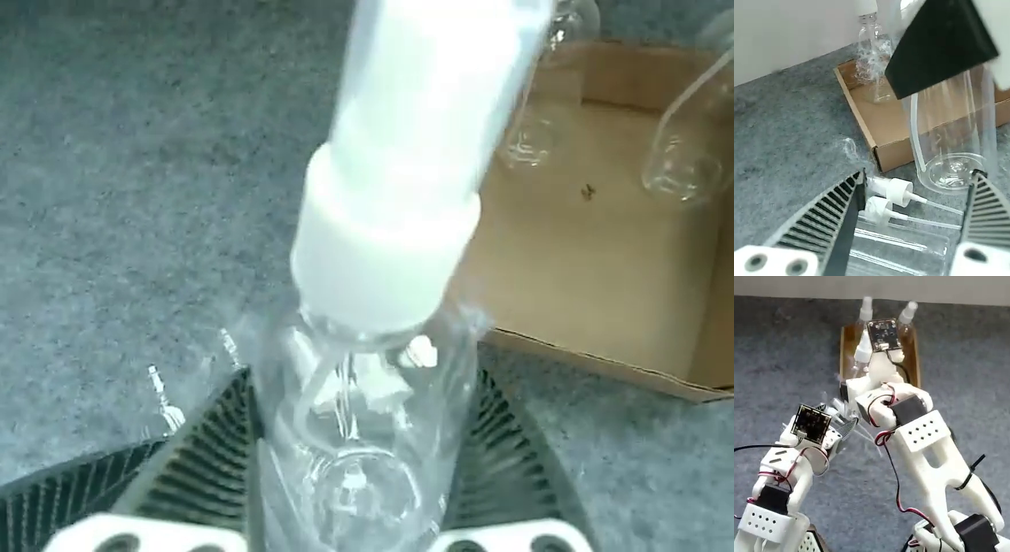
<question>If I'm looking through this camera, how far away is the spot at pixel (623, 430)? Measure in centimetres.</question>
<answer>Around 23.2 centimeters.</answer>
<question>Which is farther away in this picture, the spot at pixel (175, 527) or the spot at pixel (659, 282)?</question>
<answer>the spot at pixel (659, 282)</answer>
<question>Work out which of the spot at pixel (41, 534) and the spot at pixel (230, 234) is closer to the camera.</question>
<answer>The spot at pixel (41, 534), by the look of it.</answer>
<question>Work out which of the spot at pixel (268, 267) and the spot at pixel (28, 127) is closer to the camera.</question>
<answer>That's the spot at pixel (268, 267).</answer>
